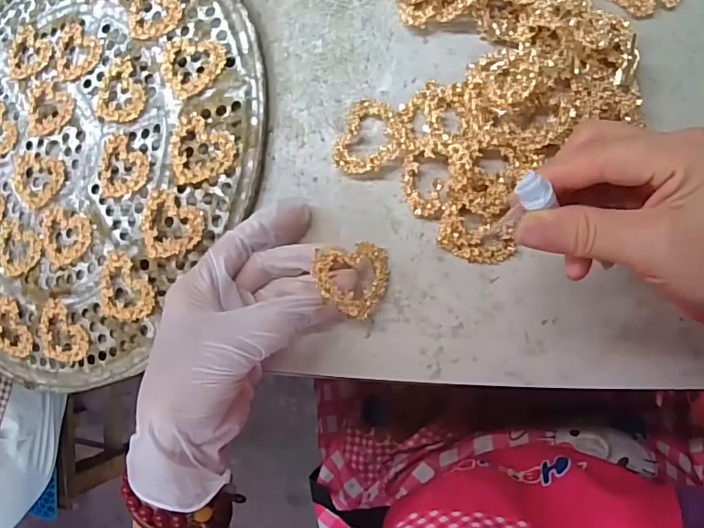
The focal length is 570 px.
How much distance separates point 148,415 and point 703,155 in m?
0.29

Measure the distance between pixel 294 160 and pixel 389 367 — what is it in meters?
0.14

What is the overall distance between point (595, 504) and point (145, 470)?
24.7 centimetres

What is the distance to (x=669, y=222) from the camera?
19.4cm

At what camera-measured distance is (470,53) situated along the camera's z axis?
0.33m

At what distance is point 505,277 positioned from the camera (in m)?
0.33

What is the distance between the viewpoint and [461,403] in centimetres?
44.5

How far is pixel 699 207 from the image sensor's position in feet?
0.63

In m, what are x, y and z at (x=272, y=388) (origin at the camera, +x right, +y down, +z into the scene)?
(-0.172, 0.265, 1.185)

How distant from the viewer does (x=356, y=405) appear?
0.49m

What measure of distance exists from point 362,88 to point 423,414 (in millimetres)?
261

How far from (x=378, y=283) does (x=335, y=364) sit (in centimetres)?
5.7

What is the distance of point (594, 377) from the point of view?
0.31m

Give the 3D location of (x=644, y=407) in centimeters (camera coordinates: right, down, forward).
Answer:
(26.1, 12.9, 44.7)

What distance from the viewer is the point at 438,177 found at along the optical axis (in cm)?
33.2

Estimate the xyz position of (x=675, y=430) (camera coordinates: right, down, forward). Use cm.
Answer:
(29.2, 15.1, 43.6)

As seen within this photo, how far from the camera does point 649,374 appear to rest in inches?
12.11
